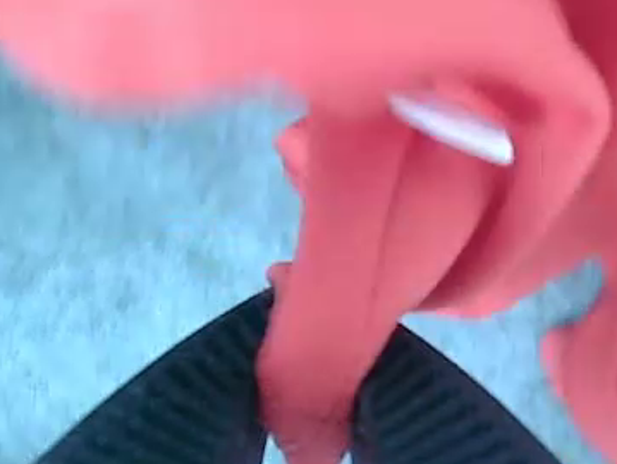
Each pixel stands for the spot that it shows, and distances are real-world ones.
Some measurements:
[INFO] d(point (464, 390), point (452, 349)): 113 millimetres
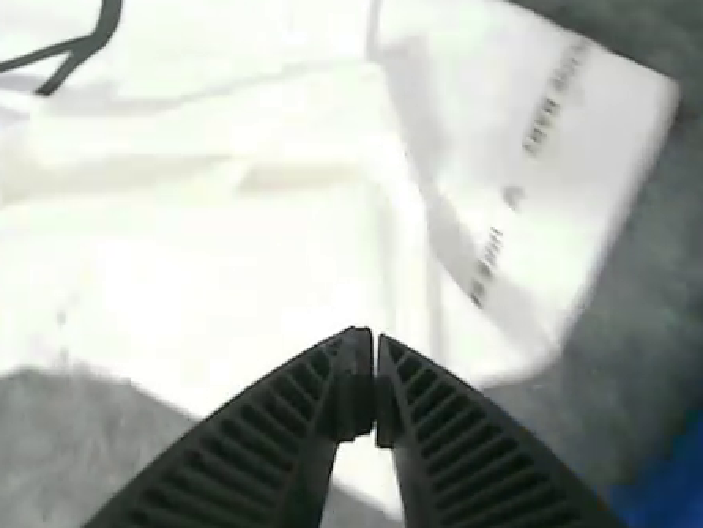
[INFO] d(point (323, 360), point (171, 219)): 64 millimetres
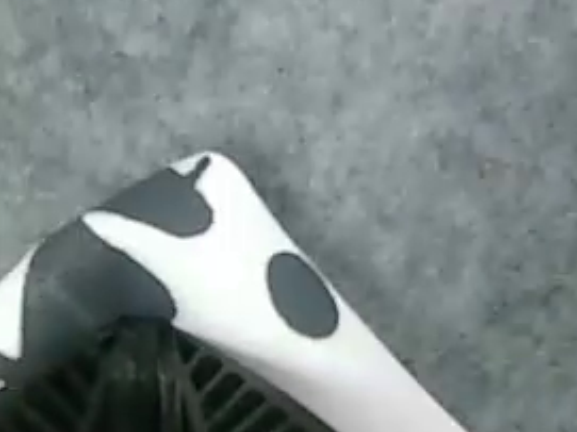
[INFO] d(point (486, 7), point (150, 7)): 48 millimetres
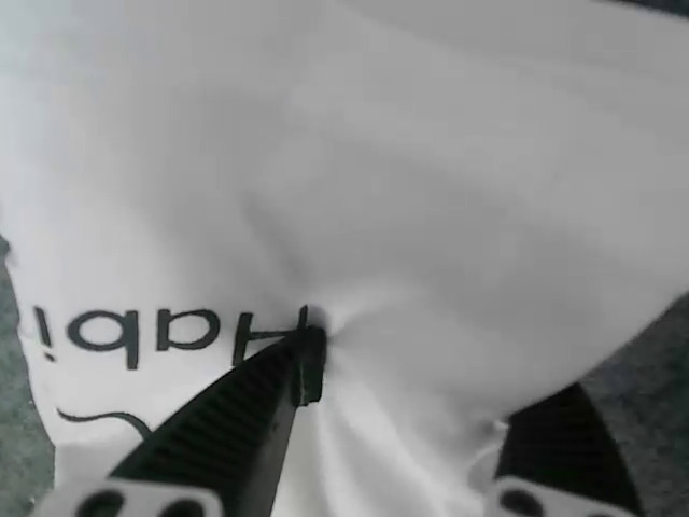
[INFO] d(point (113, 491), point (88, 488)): 4 millimetres
